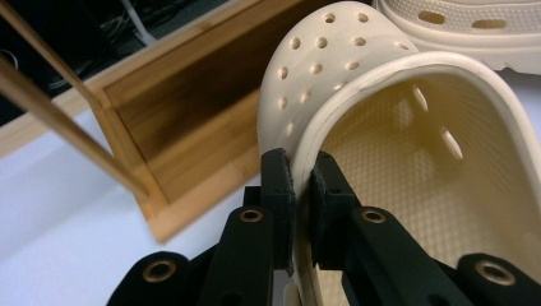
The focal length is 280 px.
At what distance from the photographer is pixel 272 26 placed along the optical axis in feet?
1.088

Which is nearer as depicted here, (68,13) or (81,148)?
(81,148)

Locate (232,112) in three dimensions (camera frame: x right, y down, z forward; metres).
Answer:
(-0.035, -0.038, 0.258)

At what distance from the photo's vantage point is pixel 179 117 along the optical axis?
0.264 m

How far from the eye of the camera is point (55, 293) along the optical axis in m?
0.197

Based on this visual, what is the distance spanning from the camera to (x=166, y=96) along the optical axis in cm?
28.4

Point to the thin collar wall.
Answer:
(300,156)

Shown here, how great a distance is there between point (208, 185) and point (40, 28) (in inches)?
67.82

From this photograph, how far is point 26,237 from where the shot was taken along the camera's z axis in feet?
0.744

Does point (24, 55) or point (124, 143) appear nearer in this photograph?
point (124, 143)

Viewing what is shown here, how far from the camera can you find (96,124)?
0.286 m

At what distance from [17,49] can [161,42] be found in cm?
161.9

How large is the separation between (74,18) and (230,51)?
141.1 cm

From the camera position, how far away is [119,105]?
0.287 metres

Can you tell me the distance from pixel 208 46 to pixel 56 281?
10.40 inches

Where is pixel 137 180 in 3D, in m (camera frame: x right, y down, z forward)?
(-0.100, 0.020, 0.207)

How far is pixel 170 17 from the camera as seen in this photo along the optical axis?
1.935m

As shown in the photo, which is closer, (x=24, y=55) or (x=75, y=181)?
(x=75, y=181)
